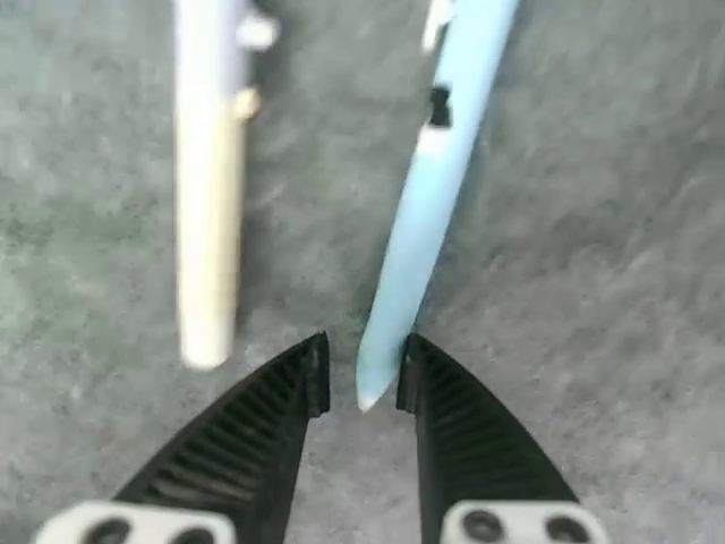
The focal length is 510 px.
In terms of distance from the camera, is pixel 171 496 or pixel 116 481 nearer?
pixel 171 496

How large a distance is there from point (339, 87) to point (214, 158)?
1.16 inches

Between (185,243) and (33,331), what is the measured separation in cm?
5.7

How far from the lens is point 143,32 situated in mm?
103

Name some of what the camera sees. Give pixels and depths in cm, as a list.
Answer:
- cream pen (210, 183): 10.6 cm

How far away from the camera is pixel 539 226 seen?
0.387ft

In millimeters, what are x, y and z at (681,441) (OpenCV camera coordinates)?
(86, 47, 143)

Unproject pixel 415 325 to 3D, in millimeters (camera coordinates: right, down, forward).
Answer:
(11, 14, 131)

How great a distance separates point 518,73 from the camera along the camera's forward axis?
0.104 metres

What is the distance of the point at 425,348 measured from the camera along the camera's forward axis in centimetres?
12.7

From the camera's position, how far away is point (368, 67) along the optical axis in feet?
0.342

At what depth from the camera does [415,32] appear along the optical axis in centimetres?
10.1

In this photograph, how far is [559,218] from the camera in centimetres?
11.7

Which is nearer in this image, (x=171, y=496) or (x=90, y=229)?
(x=171, y=496)

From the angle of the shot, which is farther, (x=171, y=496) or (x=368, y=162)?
(x=368, y=162)

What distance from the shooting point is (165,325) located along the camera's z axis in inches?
5.22

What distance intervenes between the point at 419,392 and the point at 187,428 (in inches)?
1.89
